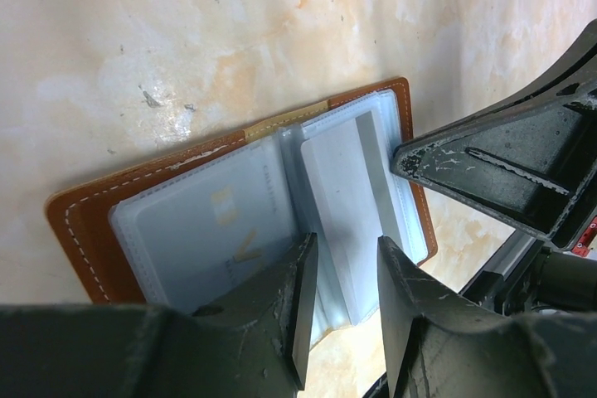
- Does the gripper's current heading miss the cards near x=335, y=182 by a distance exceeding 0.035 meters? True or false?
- False.
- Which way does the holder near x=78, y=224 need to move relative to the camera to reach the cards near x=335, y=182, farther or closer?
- Farther.
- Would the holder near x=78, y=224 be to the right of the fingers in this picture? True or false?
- False.
